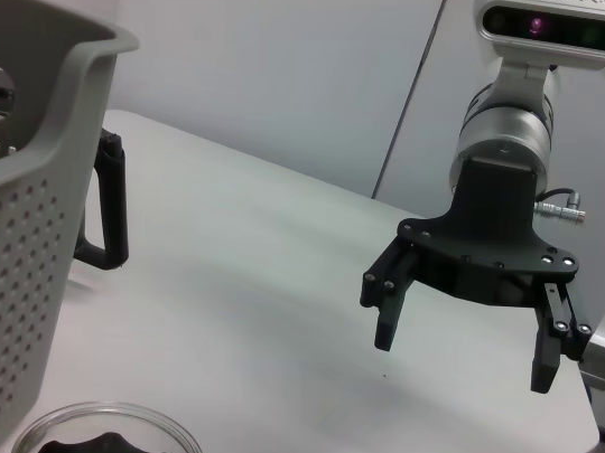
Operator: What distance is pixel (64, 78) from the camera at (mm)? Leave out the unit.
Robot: 245
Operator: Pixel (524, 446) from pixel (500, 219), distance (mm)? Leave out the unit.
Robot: 181
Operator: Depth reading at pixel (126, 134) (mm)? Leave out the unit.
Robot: 833
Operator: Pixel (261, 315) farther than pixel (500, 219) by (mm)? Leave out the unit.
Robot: 151
